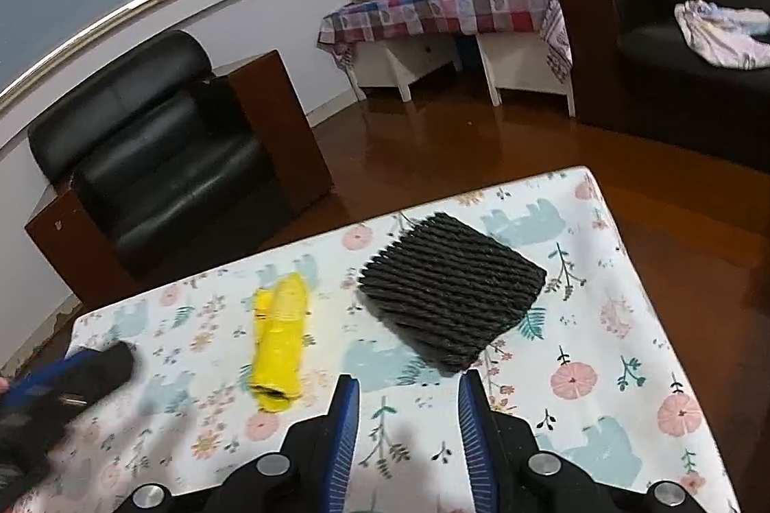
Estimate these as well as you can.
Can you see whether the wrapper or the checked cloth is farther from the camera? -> The checked cloth.
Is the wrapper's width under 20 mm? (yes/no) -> No.
